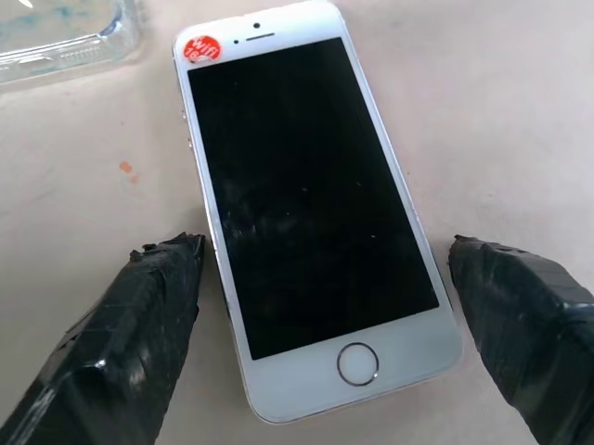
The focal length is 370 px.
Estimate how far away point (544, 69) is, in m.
0.123
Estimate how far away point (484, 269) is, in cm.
7.9
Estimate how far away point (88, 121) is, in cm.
11.8
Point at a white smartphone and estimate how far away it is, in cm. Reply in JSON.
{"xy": [306, 212], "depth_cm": 10.0}
